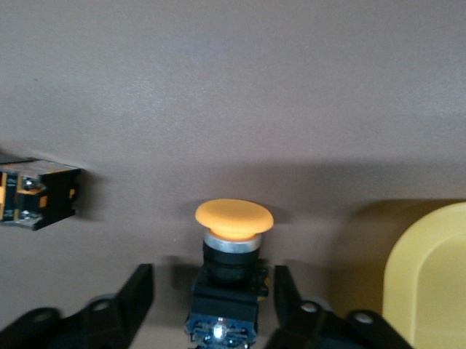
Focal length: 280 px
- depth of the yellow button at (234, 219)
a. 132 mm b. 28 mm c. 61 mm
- a. 132 mm
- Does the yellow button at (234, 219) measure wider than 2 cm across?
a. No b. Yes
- b. Yes
